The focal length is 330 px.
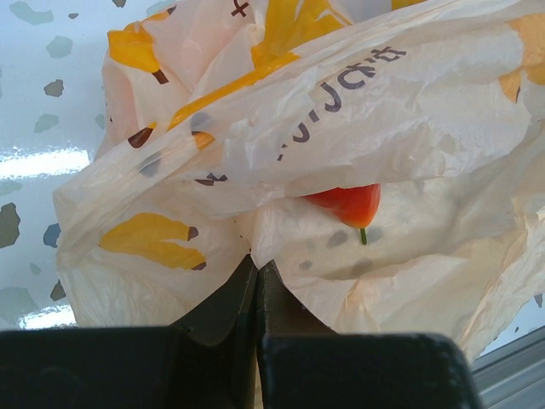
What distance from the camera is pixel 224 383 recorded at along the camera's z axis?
5.3 cm

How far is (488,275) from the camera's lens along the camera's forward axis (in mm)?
251

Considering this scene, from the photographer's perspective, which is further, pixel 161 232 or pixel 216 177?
pixel 161 232

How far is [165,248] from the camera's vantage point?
13.1cm

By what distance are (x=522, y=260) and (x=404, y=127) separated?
0.228m

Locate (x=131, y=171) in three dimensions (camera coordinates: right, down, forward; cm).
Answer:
(-4.4, -1.1, 10.0)

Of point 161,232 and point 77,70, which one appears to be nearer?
point 161,232

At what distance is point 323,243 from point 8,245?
0.186 metres

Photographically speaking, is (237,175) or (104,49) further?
(104,49)

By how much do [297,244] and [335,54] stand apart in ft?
0.492

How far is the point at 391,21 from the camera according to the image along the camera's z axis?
97mm

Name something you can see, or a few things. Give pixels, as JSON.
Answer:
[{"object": "red-orange fruit", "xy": [347, 204]}]

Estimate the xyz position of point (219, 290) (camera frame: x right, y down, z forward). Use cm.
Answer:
(-1.8, 2.5, 10.0)

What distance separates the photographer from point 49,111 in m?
0.182

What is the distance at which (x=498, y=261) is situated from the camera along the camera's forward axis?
250mm

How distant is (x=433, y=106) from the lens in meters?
0.098

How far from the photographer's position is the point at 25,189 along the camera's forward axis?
0.179m

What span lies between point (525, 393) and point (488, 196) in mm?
212
